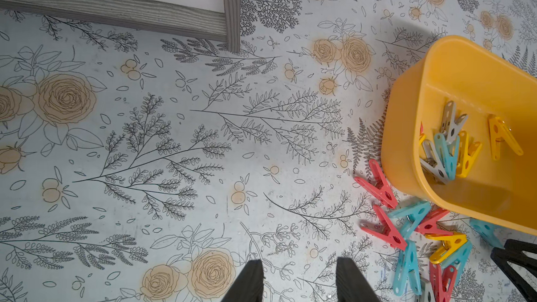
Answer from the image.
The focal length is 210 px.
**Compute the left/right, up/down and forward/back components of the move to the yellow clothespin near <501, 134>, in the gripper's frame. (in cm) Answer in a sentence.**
The fingertips will meet the yellow clothespin near <501, 134> after a gripper-frame move of 29.1 cm right, 2.8 cm down and 20.6 cm forward.

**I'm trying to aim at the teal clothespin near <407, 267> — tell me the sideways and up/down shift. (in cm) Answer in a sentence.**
The sideways and vertical offset from the gripper's axis to the teal clothespin near <407, 267> is 12.3 cm right and 12.4 cm down.

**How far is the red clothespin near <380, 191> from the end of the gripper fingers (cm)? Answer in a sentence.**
From the fingertips, the distance to the red clothespin near <380, 191> comes to 15.9 cm.

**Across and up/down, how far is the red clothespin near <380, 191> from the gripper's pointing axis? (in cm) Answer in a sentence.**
The alignment correction needed for the red clothespin near <380, 191> in the tool frame is 9.2 cm right and 5.2 cm down.

